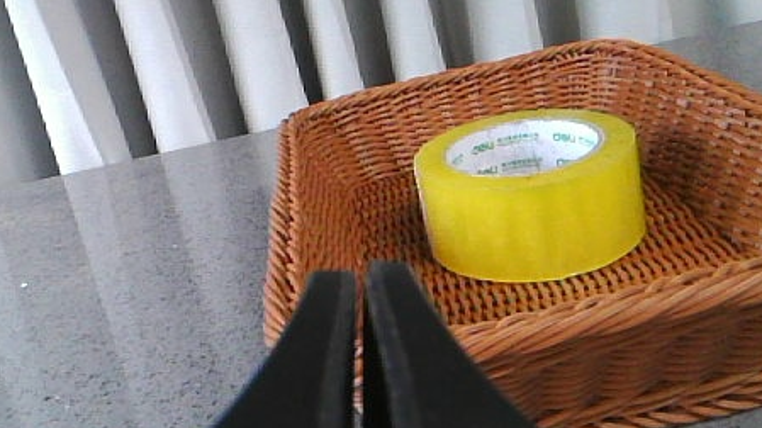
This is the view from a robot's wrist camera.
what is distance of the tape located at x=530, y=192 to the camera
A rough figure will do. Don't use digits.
Fifteen inches.
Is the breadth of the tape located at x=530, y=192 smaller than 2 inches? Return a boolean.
False
